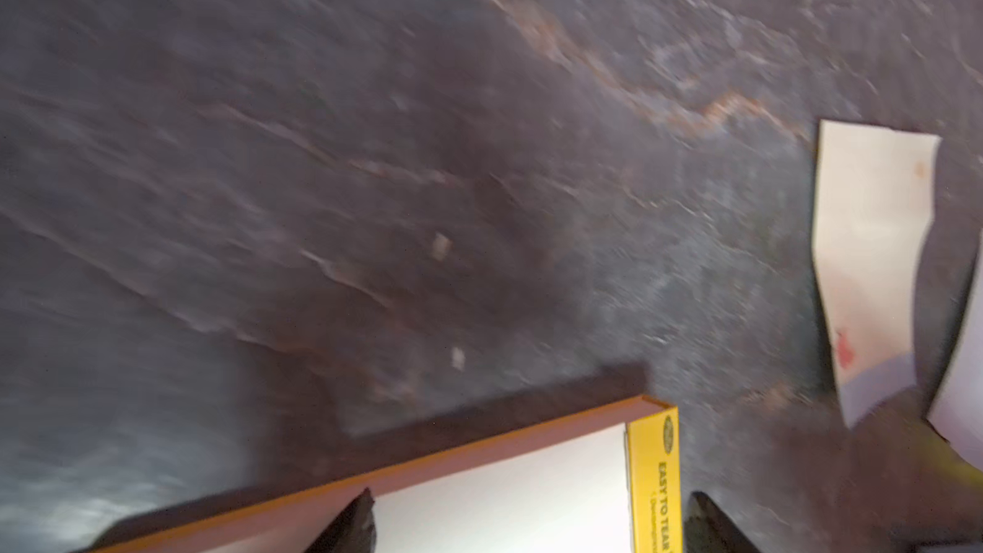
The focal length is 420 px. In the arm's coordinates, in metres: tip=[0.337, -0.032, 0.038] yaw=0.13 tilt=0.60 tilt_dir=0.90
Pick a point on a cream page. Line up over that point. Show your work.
Cream page: at (866, 258)
Going straight down, the gripper lands at: (503, 482)
Error right in the picture ≈ 0.191 m
Error up in the picture ≈ 0.053 m
Picture right, in the arm's axes = (cos(yaw), sin(yaw)) = (cos(0.13), sin(0.13)) = (0.992, 0.130)
Picture up, in the arm's axes = (-sin(yaw), cos(yaw)) = (-0.130, 0.992)
Move = error right × picture right + error up × picture up = 0.191 × (0.992, 0.130) + 0.053 × (-0.130, 0.992) = (0.183, 0.077) m
Goal = tip + move = (0.337, -0.032) + (0.183, 0.077) = (0.520, 0.045) m
Distance to move = √(0.183² + 0.077²) = 0.199 m
Lined up already (within 0.02 m)? 0.199 ≥ 0.02, so no
